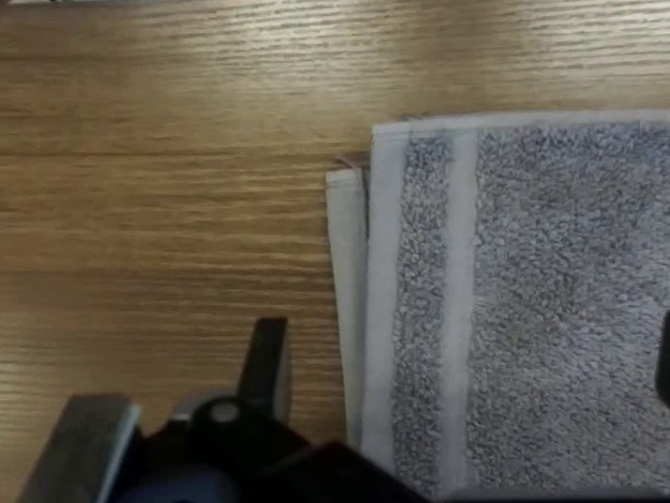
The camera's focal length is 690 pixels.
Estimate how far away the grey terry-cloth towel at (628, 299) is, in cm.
25.4
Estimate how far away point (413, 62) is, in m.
0.272
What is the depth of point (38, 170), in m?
0.290
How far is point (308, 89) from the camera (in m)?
0.277
